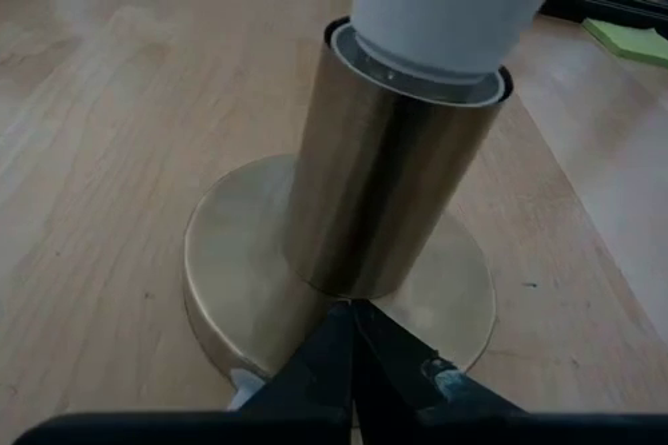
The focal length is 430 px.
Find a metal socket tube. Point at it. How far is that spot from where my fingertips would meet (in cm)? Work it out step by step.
Where the fingertips would meet: at (349, 320), depth ≈ 11.0 cm
Metal socket tube: at (396, 126), depth ≈ 8.6 cm
Forward = object depth − fingertip depth = 8.6 − 11.0 = -2.4 cm
Right of the fingertips ≈ 0.7 cm
Down from the fingertips ≈ -4.3 cm
Straight-line distance = √(forward² + right² + down²) = √((-2.4)² + 0.7² + (-4.3)²) = 5.0 cm
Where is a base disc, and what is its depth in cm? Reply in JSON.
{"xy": [257, 308], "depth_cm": 12.0}
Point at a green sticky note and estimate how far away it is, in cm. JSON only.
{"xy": [636, 44], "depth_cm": 45.6}
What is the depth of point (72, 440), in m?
0.035
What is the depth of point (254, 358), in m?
0.110
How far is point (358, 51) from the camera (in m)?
0.087
